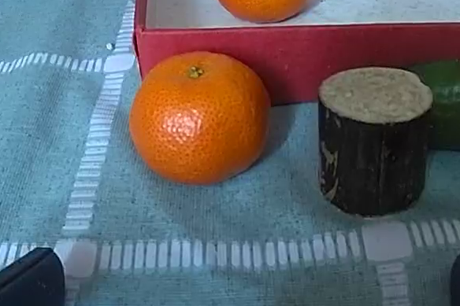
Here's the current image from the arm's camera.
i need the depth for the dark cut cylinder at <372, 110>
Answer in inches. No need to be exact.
6 in
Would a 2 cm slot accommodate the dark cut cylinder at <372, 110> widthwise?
no
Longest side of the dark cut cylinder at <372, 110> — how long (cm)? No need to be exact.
5 cm
